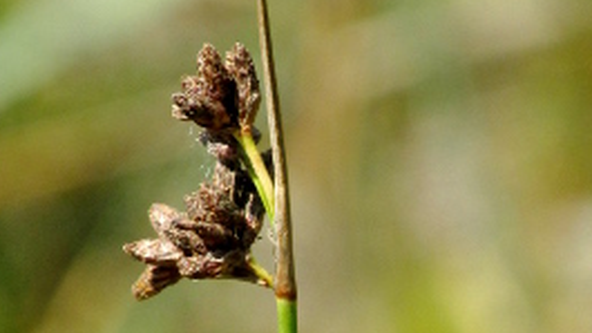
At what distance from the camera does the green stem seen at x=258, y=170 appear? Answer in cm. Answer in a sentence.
The green stem seen at x=258, y=170 sits 19 cm from the camera.

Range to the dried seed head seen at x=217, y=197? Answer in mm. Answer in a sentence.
The dried seed head seen at x=217, y=197 has a depth from the camera of 199 mm.

